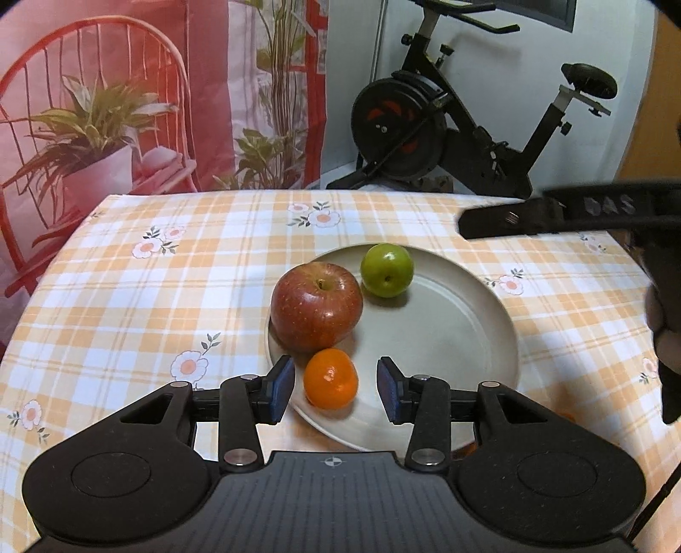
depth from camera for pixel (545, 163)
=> 108.5 cm
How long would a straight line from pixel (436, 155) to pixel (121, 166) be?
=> 113.7 cm
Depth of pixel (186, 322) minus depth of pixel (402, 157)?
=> -103.3 cm
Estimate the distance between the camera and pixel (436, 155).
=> 117.8 cm
